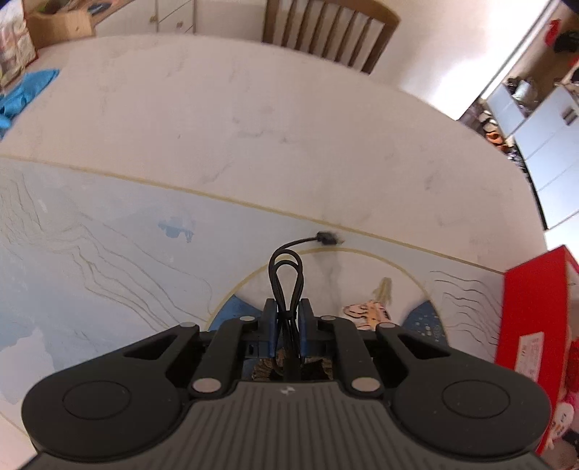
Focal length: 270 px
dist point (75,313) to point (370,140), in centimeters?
Point (75,313) and point (370,140) are 37.6 cm apart.
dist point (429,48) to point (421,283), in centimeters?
Point (429,48) and point (421,283) are 107.6 cm apart.
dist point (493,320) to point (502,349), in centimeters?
Point (493,320) and point (502,349) are 4.2 cm apart.
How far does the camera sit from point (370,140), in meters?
Point (370,140) lies at roughly 0.320 m from the camera.
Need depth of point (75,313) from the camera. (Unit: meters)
The z-distance from the camera to point (75,313) is 0.176 m.
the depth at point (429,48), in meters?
Point (429,48) lies at roughly 0.791 m from the camera.
